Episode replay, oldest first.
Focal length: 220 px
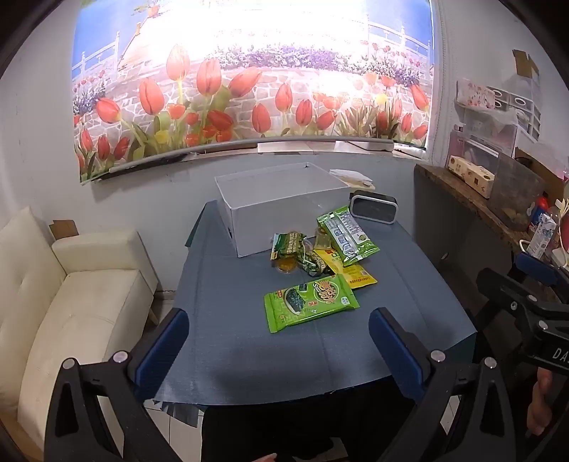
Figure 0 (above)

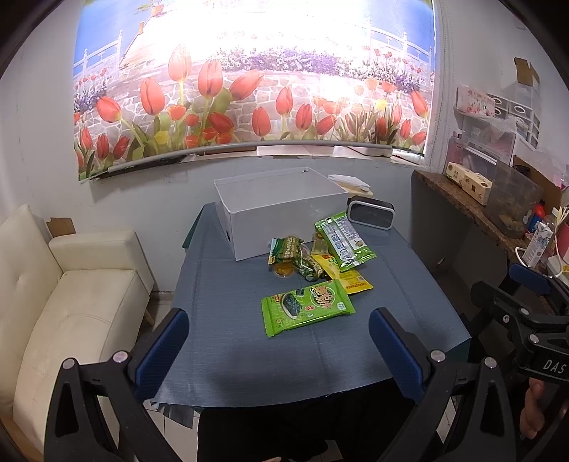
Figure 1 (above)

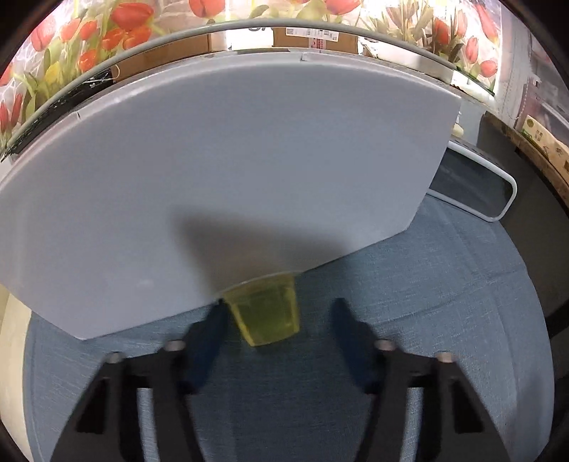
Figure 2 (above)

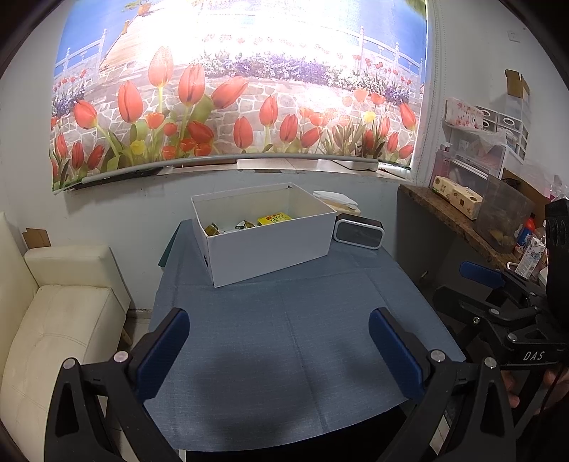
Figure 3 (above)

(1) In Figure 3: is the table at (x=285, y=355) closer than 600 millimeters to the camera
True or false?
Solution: True
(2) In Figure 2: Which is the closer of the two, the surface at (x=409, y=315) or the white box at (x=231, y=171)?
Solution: The white box at (x=231, y=171) is nearer the lens.
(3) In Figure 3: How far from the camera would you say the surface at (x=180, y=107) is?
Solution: 488 millimeters.
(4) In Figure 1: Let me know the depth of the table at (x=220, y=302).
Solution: The table at (x=220, y=302) sits about 382 millimeters away.
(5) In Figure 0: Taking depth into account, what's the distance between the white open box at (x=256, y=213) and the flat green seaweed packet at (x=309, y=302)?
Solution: I'd say 198 millimeters.
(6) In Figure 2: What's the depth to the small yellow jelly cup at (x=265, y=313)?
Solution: The depth is 100 millimeters.
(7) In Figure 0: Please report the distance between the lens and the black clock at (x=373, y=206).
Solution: It's roughly 565 millimeters from the lens.
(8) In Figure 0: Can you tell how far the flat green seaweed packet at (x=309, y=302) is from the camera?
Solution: It's 352 millimeters away.
